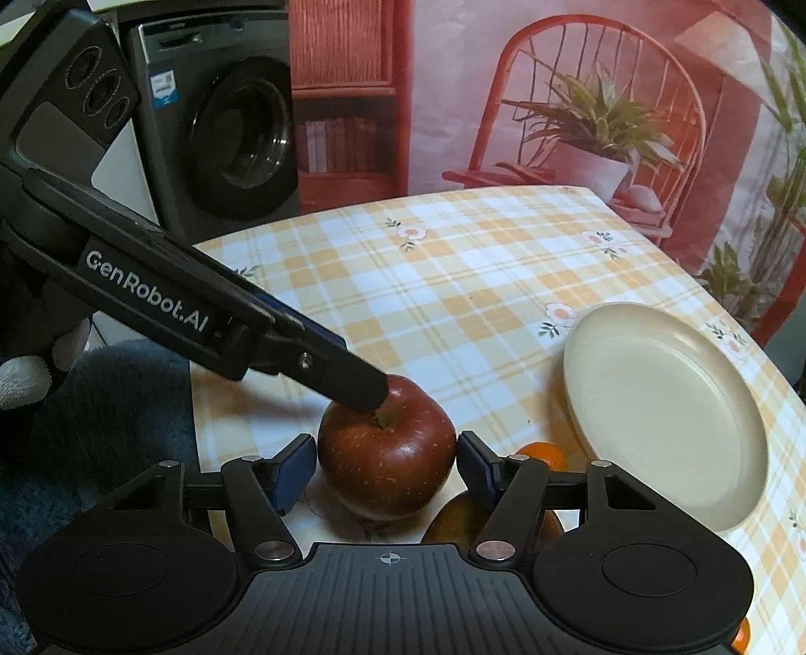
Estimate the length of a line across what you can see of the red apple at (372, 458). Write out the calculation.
Real span ≈ 5.0 cm
Edges: (327, 480), (450, 420)
Apparent span = √((450 − 327)² + (480 − 420)²) = 137 px
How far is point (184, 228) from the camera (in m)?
0.80
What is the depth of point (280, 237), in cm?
35.7
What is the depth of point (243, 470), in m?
0.09
